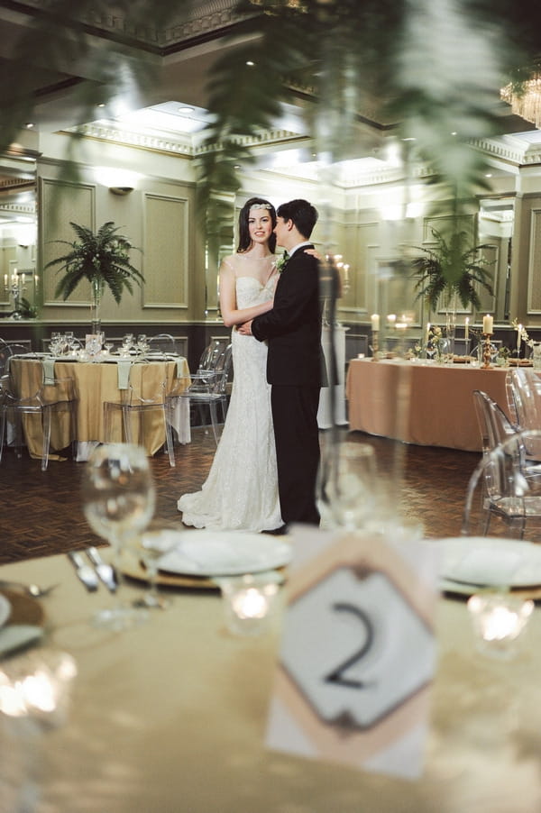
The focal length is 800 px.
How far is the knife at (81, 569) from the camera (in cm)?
101.4
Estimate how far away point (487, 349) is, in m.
6.496
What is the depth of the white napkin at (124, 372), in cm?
587.9
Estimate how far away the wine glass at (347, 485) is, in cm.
85.8
